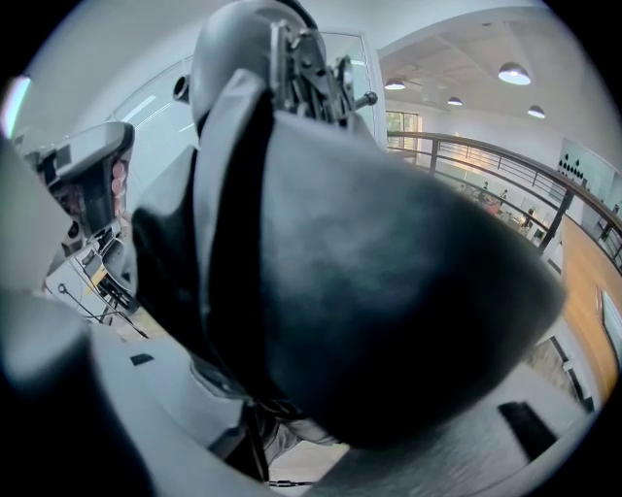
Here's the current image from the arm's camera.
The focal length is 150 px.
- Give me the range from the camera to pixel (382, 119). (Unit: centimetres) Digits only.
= 143.4
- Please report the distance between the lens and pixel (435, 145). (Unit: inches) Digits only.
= 43.8
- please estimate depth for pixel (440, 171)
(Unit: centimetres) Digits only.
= 125.5
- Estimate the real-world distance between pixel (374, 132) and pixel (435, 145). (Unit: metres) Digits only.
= 0.815
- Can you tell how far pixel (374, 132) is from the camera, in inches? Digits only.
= 62.7
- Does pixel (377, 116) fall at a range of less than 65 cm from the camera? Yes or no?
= no
